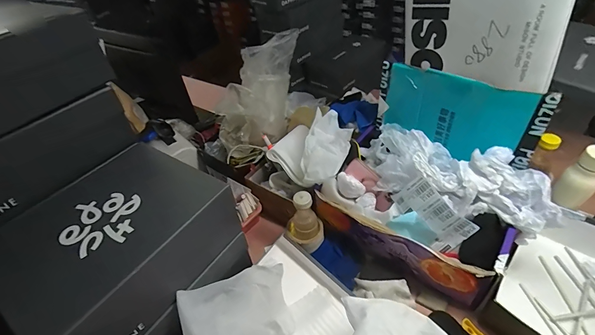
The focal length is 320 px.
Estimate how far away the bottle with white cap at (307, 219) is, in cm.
71.4
